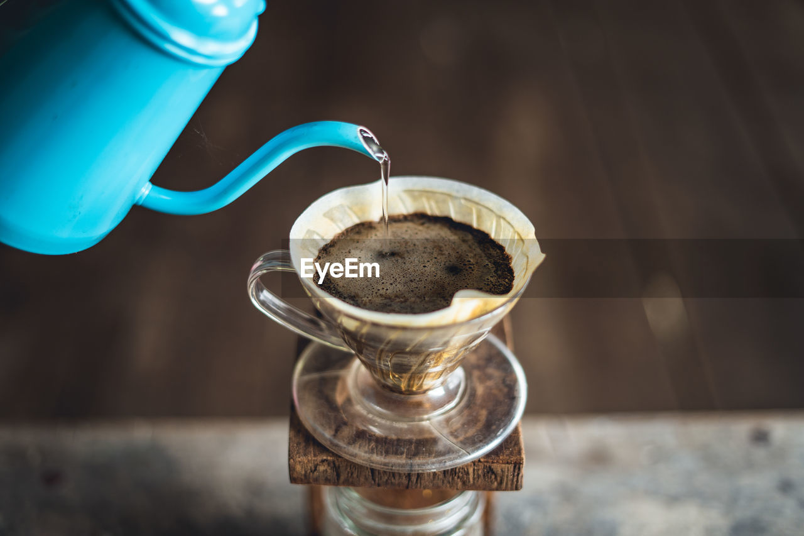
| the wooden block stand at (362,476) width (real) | 10.7 cm |
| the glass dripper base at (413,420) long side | 10.6 cm |
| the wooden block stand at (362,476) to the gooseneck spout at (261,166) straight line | 14.7 cm |
